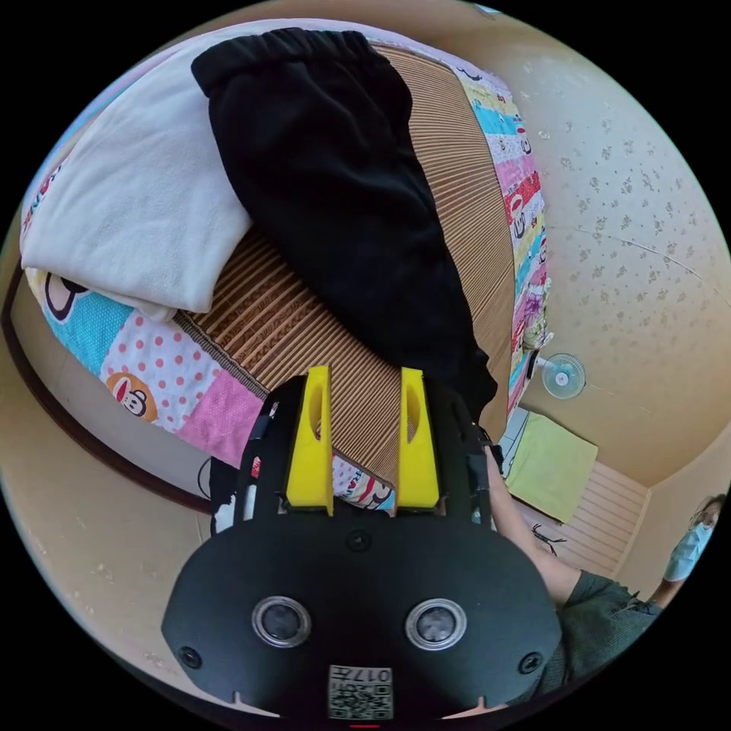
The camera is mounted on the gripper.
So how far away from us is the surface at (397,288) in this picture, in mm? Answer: 336 millimeters.
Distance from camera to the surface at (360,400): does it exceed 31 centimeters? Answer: Yep.
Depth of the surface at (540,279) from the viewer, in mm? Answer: 1196 millimeters.
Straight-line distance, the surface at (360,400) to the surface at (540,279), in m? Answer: 1.673 meters.
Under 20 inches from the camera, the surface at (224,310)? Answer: Yep.
